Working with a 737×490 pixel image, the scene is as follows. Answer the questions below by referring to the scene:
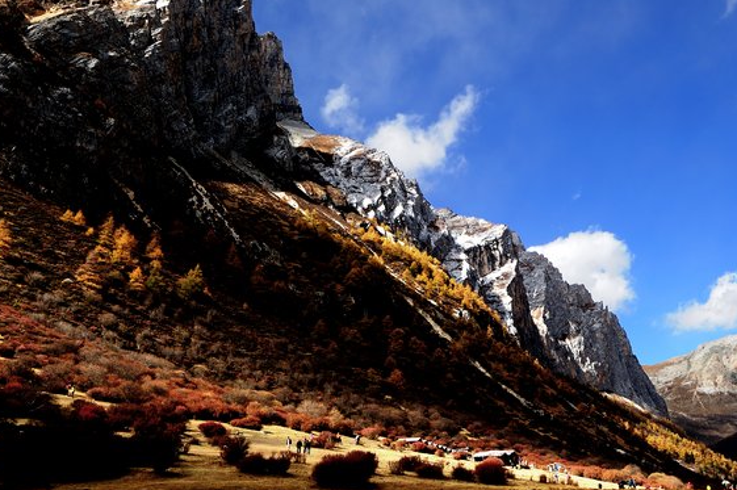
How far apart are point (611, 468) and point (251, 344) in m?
44.7

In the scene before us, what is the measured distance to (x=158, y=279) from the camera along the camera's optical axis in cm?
7010

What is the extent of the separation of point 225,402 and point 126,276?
23220mm

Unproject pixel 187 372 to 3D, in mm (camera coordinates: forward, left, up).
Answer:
(59698, 16023, -11499)

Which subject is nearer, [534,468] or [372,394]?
[534,468]

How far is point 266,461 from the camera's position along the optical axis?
37644 mm

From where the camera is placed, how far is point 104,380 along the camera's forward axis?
4620 centimetres

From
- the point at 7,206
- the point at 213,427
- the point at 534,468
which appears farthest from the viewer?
the point at 7,206

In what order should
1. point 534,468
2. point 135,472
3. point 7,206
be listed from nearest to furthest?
point 135,472 → point 534,468 → point 7,206

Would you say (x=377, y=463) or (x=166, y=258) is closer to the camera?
(x=377, y=463)

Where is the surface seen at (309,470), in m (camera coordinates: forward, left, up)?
(39.38, 3.40, -13.67)

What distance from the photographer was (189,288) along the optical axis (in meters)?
72.4

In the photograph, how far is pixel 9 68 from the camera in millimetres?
80833

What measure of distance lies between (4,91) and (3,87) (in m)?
0.66

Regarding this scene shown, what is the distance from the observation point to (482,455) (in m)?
58.0

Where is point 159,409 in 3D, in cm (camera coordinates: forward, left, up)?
(4276, 1318, -1056)

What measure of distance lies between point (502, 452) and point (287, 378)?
2333 centimetres

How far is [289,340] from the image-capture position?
76069 millimetres

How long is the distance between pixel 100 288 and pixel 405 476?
37939mm

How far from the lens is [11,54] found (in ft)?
273

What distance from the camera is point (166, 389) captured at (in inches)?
1921

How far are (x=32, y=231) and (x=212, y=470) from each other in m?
43.0

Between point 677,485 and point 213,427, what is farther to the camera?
point 677,485
